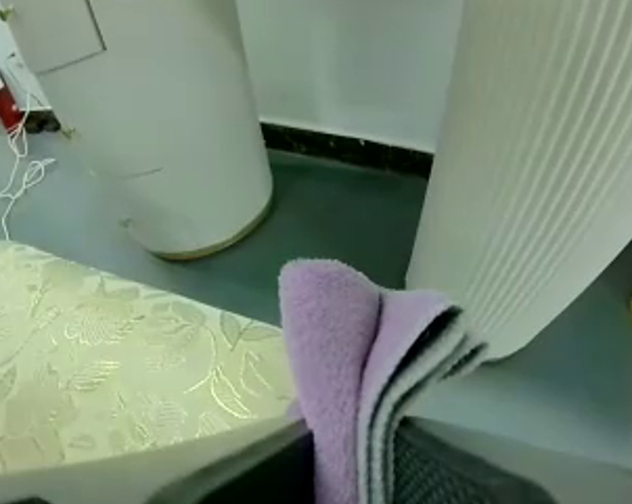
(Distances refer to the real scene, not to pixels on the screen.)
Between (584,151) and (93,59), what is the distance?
1.949 feet

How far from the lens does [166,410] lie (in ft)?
0.397

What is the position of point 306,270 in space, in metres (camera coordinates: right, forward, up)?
(-0.003, 0.101, -0.006)

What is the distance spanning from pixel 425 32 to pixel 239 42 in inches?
15.33

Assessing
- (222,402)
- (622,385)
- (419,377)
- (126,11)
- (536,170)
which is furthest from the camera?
(622,385)

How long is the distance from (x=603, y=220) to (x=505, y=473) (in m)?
0.297

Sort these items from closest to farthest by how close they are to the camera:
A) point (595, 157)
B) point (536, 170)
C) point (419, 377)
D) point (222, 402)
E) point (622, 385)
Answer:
point (419, 377) < point (222, 402) < point (595, 157) < point (536, 170) < point (622, 385)

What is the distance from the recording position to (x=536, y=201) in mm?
254

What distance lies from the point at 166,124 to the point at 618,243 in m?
0.647

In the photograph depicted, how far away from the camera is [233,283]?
2.315 ft

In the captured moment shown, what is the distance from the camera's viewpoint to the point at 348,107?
80.1cm

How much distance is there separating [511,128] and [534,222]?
0.324 ft

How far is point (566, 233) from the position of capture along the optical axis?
10.08 inches

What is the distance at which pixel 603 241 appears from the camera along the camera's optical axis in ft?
0.806

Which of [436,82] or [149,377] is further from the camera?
[436,82]

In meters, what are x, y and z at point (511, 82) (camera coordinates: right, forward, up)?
(0.157, 0.213, 0.141)

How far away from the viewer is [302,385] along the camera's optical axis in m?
0.094

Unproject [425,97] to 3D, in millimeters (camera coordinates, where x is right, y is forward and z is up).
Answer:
(259, 690, 377)

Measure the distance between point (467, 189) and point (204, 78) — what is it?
447 mm

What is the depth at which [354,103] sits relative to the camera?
0.783m

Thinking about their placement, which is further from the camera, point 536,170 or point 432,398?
point 432,398

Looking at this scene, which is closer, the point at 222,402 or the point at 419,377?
the point at 419,377

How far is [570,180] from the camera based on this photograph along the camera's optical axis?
22.0 cm
